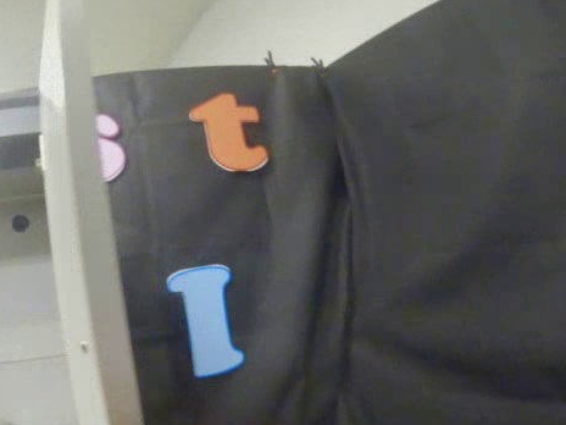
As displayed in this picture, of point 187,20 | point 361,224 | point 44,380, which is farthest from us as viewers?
point 187,20

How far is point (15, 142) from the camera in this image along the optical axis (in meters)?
0.505

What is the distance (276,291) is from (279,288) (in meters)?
0.011

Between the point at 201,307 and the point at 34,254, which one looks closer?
the point at 34,254

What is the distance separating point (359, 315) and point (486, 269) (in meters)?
0.379

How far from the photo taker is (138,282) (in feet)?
2.926

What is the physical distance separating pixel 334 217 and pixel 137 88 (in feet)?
2.248

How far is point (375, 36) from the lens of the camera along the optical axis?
97.5 centimetres

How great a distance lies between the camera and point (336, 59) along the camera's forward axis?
117.2 cm

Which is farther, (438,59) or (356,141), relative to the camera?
(356,141)

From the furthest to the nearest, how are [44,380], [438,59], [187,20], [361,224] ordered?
[187,20] > [361,224] > [438,59] > [44,380]

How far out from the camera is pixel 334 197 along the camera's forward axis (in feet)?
3.441

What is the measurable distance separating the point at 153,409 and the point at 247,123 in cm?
89.3

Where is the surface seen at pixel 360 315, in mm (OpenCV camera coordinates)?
(203, 280, 962)

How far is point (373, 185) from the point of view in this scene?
97.7cm

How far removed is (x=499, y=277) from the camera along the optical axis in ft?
2.224

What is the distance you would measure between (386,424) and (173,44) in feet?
9.093

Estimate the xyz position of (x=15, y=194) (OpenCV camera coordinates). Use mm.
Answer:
(-516, -65, 667)

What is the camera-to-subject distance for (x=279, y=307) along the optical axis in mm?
945

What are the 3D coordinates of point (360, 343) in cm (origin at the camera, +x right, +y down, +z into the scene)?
(20.9, 35.8, 94.7)

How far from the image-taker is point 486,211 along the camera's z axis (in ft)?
2.344

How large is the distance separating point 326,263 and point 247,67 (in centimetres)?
70.2

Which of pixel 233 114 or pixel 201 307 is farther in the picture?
pixel 233 114
